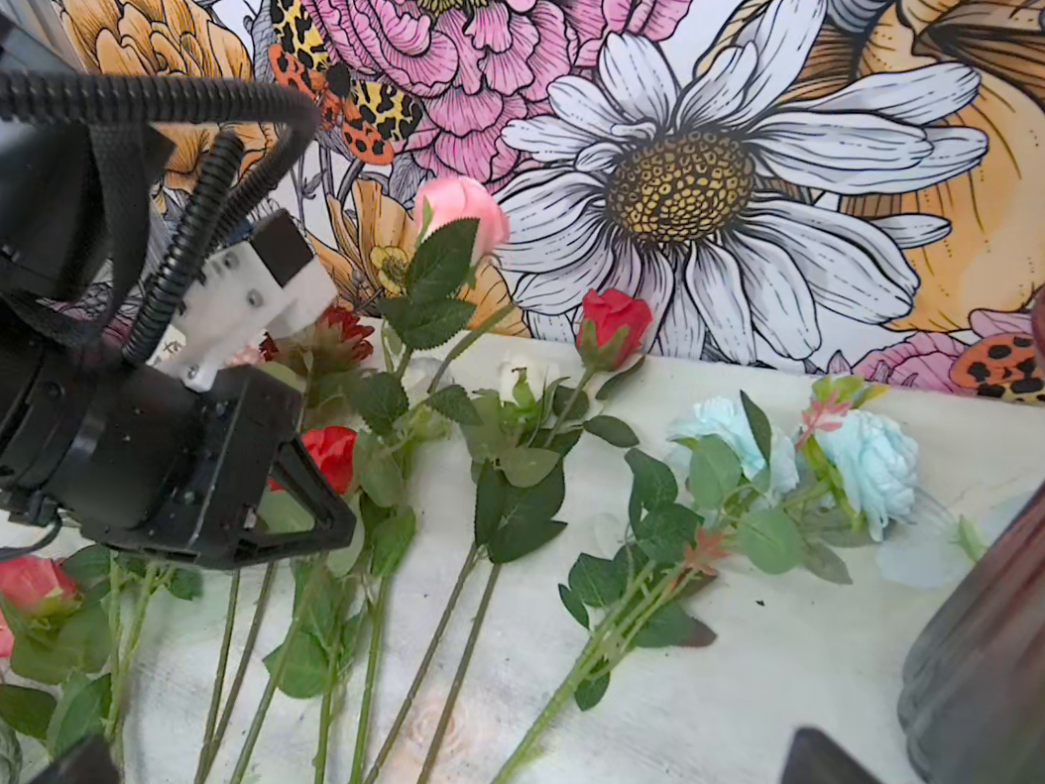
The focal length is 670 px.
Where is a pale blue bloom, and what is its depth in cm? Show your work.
Position in the image: (870, 449)
Edges: (842, 489), (915, 445)
Size in pixels = √((915 − 842)² + (489 − 445)²) = 85 px
Physical size ≈ 4.5 cm
Depth = focal length × physical size ÷ size in pixels = 670 × 4.5 ÷ 85 = 35.5 cm
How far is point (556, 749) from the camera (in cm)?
34.2
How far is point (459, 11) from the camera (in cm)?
47.8
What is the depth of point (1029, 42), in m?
0.34
